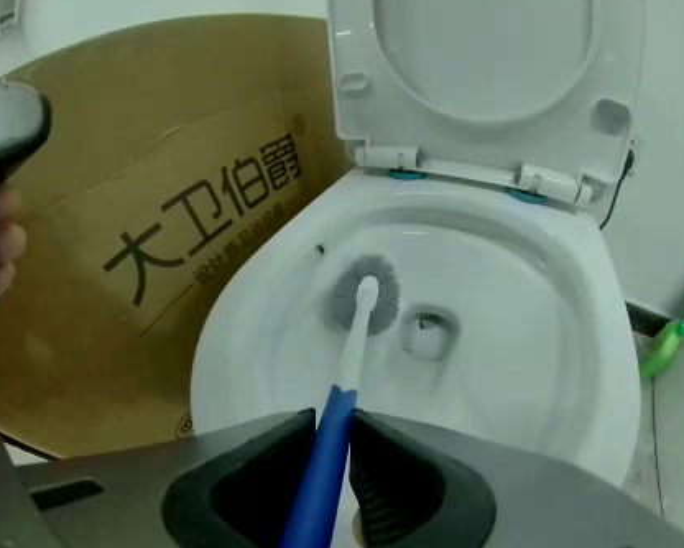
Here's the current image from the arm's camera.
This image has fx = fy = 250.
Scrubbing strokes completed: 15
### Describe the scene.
A gripper holds a brush with its round, grey bristled head inside a white toilet bowl. The toilet's seat is up, and a brown panel with Chinese writing stands to the left. A bright green object is partly visible at the right edge.

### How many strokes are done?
15 strokes

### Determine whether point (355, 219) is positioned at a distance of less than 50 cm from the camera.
Yes.

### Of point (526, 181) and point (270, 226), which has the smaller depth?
Point (526, 181).

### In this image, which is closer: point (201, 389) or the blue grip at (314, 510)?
The blue grip at (314, 510).

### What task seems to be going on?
A gripper seems to be scrubbing a toilet bowl with a brush.

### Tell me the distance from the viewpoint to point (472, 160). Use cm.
27.7 cm.

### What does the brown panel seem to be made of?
Cardboard

